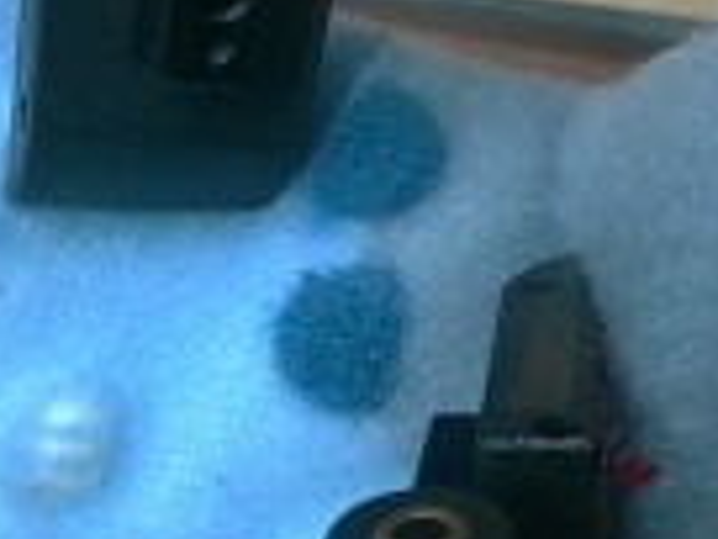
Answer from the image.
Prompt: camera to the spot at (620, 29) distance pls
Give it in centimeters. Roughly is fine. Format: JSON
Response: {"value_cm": 20}

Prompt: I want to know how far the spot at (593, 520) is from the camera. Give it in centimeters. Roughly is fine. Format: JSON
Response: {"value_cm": 7}

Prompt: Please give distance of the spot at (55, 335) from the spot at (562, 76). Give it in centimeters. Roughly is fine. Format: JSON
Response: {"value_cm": 13}

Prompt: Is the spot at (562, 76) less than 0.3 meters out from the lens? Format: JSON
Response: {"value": true}

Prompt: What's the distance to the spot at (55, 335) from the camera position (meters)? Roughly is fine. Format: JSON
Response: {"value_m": 0.12}

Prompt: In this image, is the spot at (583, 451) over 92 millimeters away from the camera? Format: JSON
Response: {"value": false}

